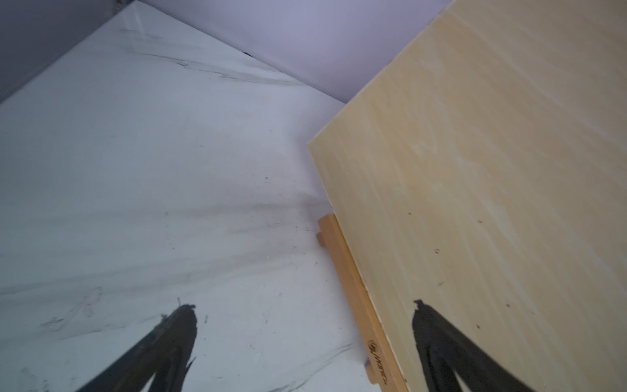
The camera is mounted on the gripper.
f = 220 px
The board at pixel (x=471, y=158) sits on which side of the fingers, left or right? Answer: Right
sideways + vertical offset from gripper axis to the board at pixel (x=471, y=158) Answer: Right 0.136 m, up 0.029 m
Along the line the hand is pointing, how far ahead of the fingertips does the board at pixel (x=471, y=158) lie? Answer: 0.114 m
